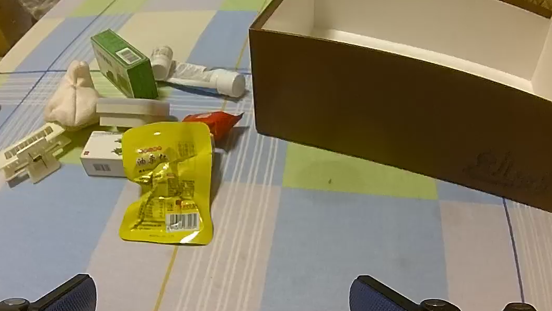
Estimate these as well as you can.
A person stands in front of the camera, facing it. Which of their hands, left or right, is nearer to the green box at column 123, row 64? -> Right
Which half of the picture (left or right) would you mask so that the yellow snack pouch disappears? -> Left
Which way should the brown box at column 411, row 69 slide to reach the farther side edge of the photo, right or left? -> Left
